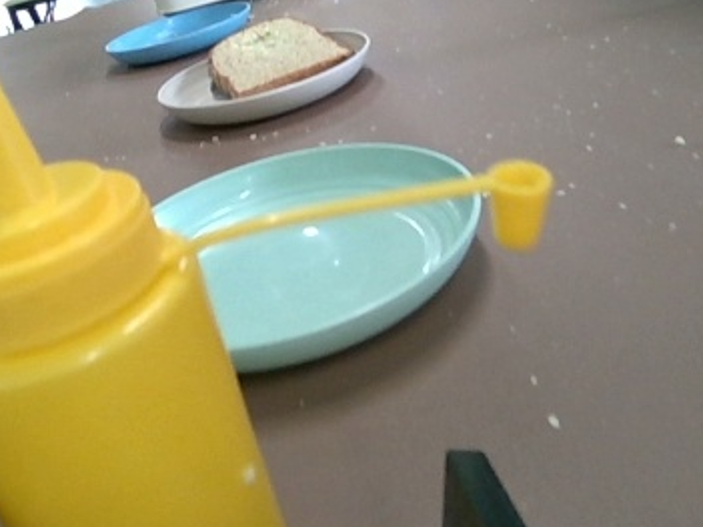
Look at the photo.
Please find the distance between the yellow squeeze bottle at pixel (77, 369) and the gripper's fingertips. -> 2.6 in
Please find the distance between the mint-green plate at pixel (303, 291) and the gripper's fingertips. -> 7.9 in
